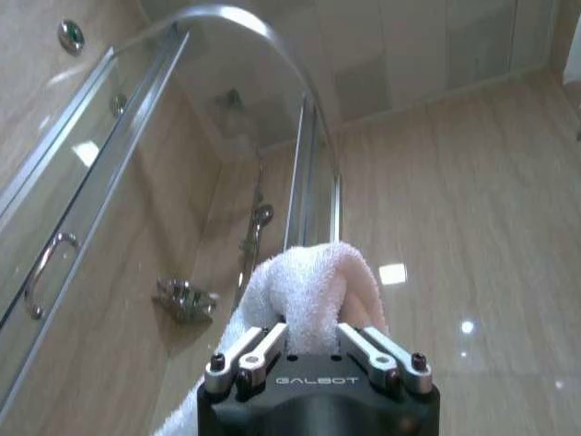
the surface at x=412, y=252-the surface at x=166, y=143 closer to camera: the surface at x=412, y=252
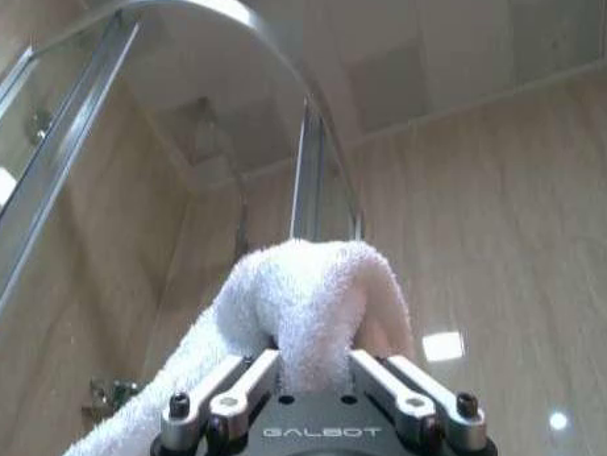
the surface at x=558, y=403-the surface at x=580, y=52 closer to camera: the surface at x=558, y=403
